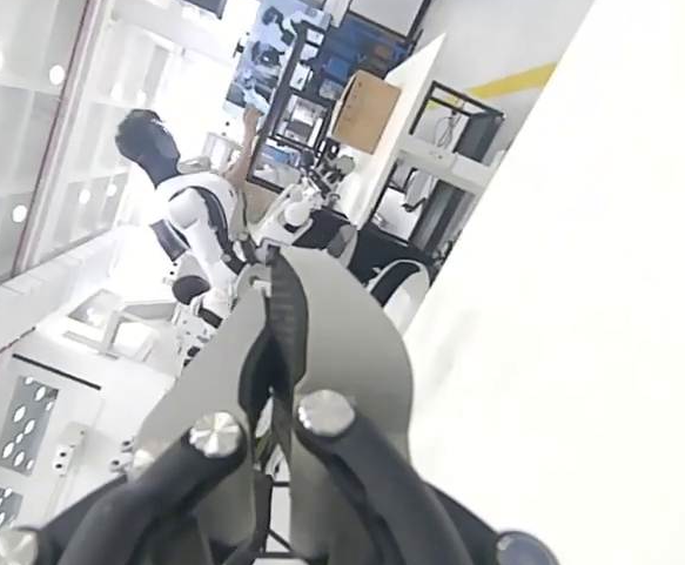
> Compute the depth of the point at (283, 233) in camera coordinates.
1.58 metres
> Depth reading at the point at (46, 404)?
5.16 metres
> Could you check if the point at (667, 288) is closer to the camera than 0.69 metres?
yes
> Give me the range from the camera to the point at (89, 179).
5.74 metres
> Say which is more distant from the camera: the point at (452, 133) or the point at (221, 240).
the point at (452, 133)
